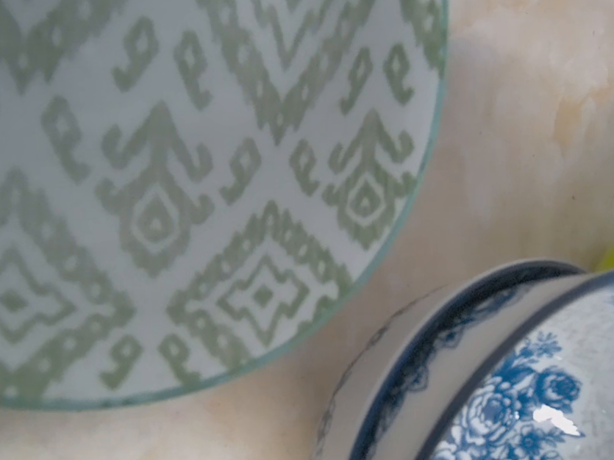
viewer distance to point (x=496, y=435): 13.7 cm
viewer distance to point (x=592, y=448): 13.3 cm
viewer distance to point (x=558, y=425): 13.5 cm
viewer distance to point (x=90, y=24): 10.7 cm
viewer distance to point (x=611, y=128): 21.1 cm
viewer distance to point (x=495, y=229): 18.1 cm
